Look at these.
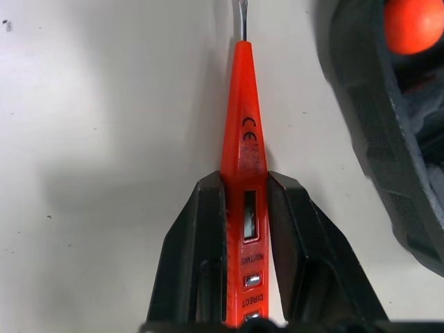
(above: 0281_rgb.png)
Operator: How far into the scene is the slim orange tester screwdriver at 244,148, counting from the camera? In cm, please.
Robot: 9 centimeters.
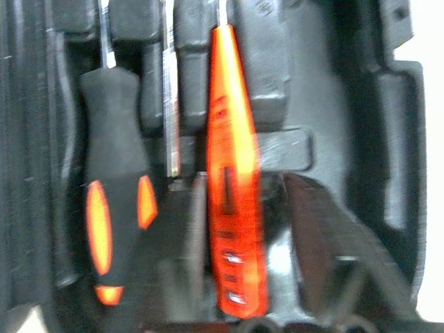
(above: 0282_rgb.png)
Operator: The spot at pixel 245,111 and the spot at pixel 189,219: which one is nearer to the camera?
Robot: The spot at pixel 189,219.
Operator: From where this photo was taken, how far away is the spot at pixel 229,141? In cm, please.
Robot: 11 centimeters.
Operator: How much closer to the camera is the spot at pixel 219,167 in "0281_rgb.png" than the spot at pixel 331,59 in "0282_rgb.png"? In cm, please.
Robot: 3 centimeters.
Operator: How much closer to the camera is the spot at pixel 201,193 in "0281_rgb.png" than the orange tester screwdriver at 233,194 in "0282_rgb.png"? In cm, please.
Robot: 3 centimeters.
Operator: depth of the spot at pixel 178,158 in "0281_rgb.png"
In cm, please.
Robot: 11 centimeters.
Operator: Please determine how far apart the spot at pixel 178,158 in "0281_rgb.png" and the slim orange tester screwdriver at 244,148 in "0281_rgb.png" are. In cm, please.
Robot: 3 centimeters.
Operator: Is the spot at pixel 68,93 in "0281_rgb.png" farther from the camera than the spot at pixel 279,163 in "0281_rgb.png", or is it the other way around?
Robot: The spot at pixel 279,163 in "0281_rgb.png".
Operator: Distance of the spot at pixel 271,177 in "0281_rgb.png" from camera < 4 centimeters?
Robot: No.
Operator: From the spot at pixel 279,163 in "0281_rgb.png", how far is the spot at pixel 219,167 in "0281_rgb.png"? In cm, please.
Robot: 3 centimeters.
